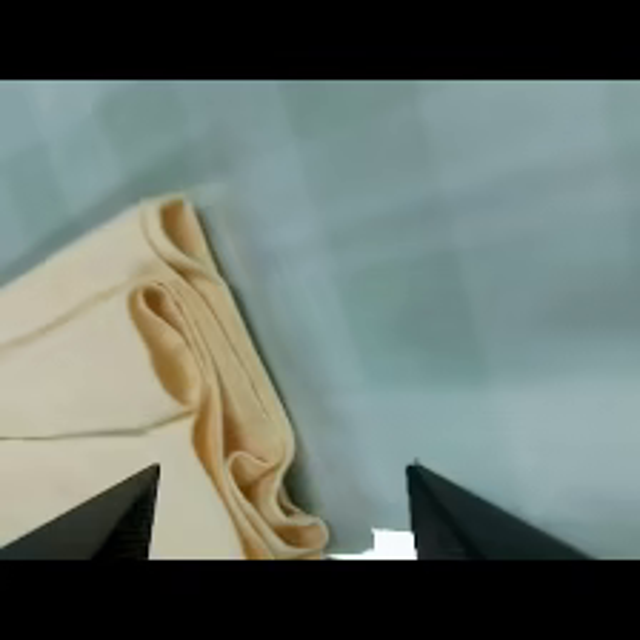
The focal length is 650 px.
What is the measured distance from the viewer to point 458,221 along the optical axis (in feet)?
0.575

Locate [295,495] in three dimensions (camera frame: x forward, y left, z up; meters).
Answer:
(0.263, -0.007, -0.056)

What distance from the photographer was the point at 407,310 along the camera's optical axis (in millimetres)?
196

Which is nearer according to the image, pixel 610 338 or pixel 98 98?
pixel 610 338

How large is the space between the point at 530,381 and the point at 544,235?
0.041m

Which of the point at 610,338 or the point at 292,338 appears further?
the point at 292,338

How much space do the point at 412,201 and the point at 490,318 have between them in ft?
0.127

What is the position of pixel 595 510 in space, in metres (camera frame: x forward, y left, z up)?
(0.184, -0.089, -0.043)

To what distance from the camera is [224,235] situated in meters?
0.231

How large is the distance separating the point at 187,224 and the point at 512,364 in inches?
4.83

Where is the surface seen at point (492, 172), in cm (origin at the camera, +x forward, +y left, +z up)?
(16.4, -5.4, 4.6)

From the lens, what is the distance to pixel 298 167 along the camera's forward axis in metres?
0.200

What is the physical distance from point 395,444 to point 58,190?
18.0 cm

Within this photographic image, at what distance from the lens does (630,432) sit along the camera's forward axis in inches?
6.66

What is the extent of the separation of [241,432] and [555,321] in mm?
124

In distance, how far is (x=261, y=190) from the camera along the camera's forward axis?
0.696 ft

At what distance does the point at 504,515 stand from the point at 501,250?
67 millimetres

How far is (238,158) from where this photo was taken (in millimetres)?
213

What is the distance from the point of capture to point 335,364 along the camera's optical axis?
221 mm

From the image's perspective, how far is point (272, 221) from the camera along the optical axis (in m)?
0.215

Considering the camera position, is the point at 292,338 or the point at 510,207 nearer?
the point at 510,207
